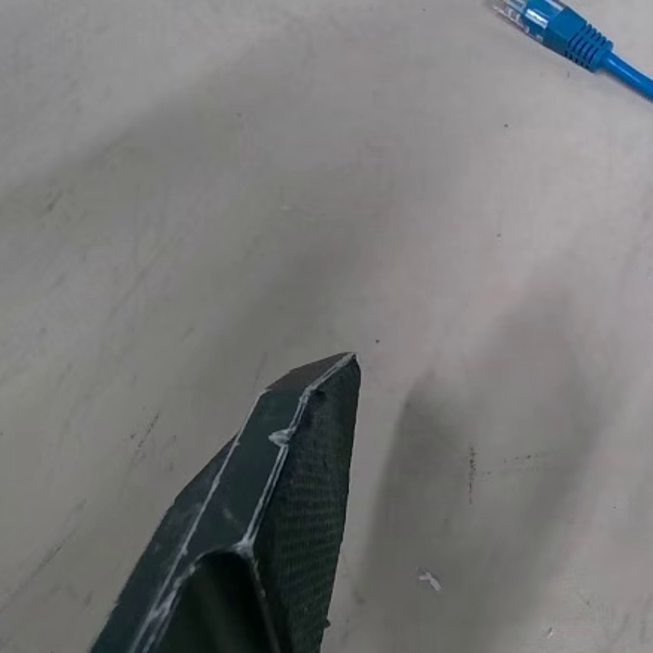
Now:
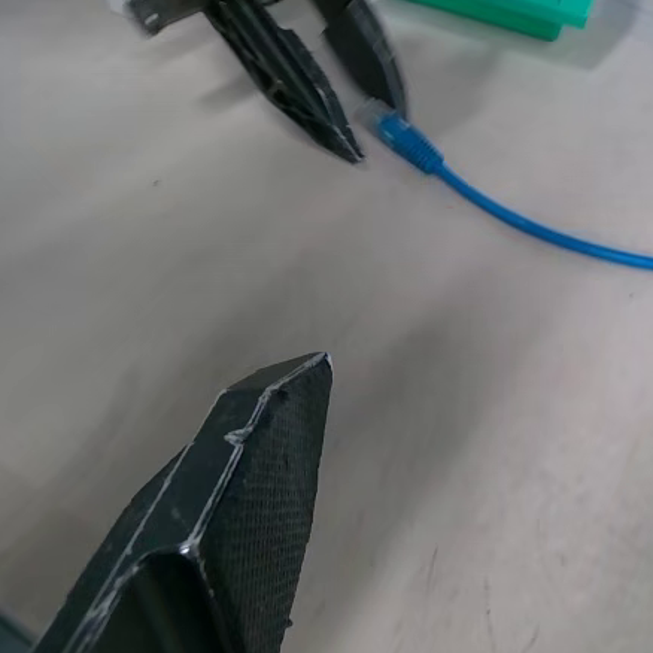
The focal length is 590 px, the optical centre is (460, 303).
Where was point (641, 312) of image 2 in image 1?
[507, 177]
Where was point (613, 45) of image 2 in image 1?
out of view
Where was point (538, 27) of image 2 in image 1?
out of view
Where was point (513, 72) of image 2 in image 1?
out of view
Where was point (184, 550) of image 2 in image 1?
on the gripper
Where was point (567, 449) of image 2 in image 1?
hidden
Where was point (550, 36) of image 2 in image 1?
out of view
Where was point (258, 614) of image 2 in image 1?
on the gripper
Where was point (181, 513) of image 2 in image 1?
on the gripper
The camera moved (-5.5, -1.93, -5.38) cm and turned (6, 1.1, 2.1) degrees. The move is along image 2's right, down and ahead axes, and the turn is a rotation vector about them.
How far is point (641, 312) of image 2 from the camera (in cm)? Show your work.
Same point in image 1: (507, 177)
Lens distortion: small
With the camera's turn undone = (507, 177) rotated by (-6, -1.1, -2.1) degrees = (491, 239)
Shift in x = 491 - 641 = -150 px
Pixels from centre = 491 - 460 = 31 px
Depth = (focal length * move right - pixels from centre * move ahead) / shift = (590 * (-5.5) - 31 * (-5.38)) / (-150) = (-3245 - (-166.78)) / (-150) = -3078.22 / (-150) = 20.5 cm
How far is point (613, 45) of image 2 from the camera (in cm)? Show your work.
Same point in image 1: out of view, so can't triangulate
Depth ~ 29.4 cm
